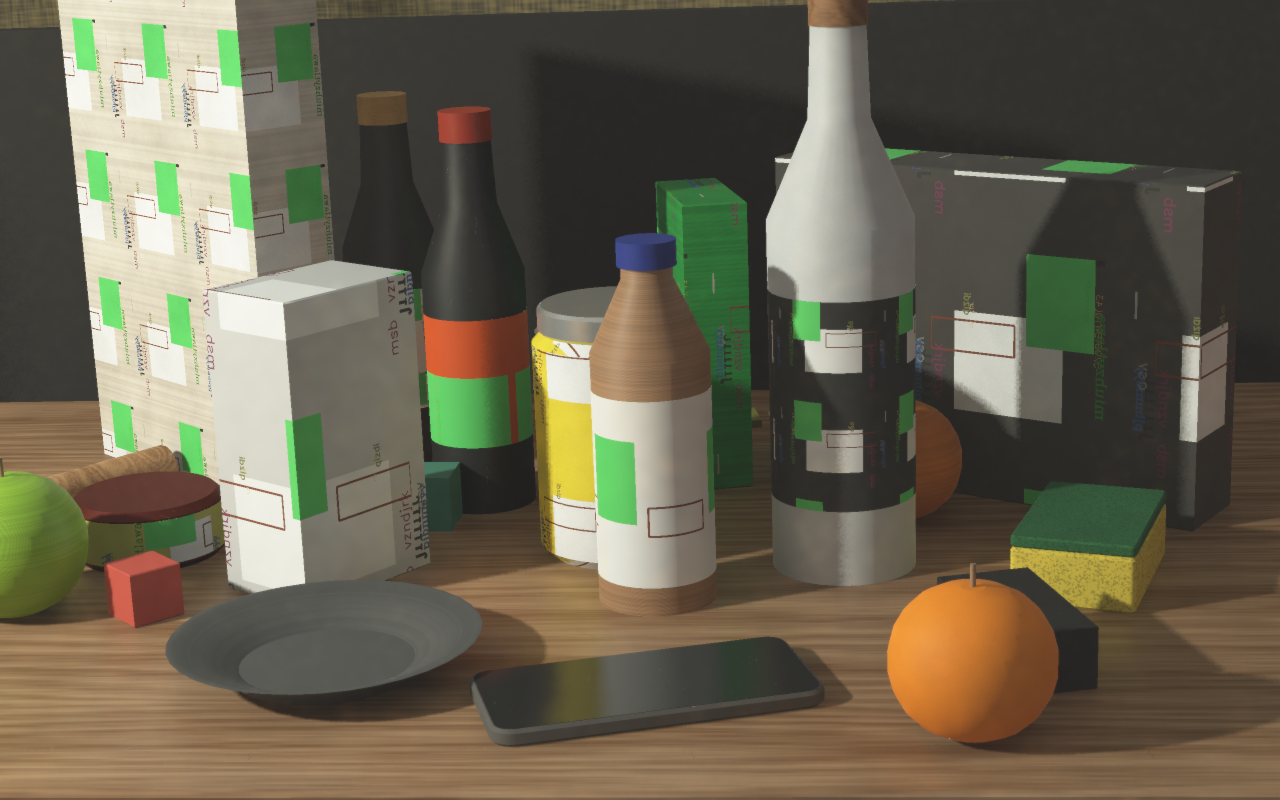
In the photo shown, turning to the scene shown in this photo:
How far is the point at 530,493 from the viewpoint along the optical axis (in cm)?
127.5

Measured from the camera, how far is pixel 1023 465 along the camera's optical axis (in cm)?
123.6

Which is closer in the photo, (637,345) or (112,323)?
(637,345)

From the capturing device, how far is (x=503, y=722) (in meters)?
0.946

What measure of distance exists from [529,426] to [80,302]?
55.8 centimetres

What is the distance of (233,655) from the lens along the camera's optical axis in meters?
1.040

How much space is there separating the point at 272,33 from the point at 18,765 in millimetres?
459

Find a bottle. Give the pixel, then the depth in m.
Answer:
(477, 327), 1.231 m

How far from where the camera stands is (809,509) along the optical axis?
1.117 meters

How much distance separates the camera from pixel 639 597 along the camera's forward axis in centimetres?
108.7

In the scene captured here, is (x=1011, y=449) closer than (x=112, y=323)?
Yes

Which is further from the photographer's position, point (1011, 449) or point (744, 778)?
point (1011, 449)

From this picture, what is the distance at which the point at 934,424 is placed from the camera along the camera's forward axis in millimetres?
1197

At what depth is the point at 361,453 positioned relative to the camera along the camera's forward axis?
1.126 metres

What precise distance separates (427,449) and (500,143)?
13.89 inches

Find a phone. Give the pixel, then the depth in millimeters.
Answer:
[642, 691], 974 millimeters

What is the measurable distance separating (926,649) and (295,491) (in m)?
0.357

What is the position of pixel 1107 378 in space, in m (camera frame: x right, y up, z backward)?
(0.257, 0.012, -1.193)

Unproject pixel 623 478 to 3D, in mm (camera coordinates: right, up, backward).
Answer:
(-8, -39, -1073)
